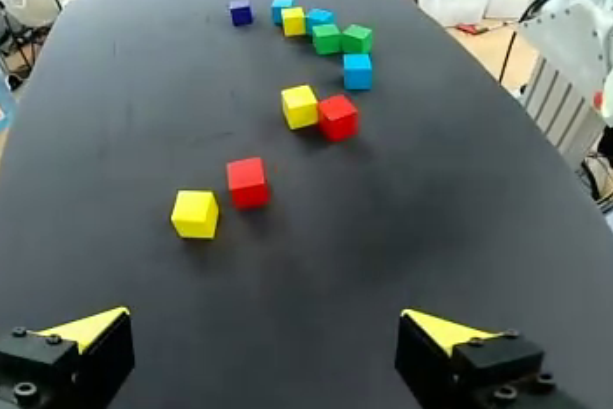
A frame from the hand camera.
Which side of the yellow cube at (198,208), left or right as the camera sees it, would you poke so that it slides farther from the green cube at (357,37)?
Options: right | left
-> right
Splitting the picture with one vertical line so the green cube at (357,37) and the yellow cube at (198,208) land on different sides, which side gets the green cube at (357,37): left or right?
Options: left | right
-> right
